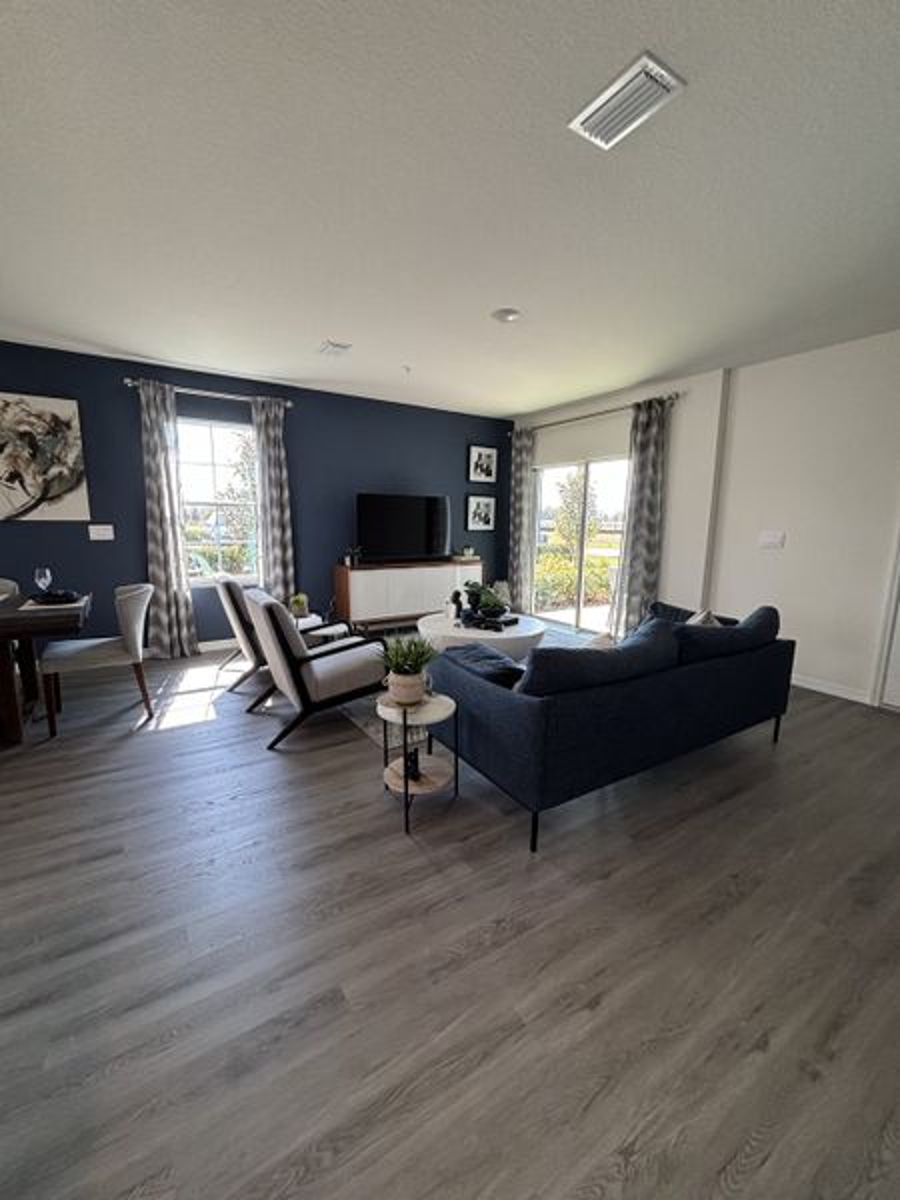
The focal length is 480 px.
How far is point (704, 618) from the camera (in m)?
3.156
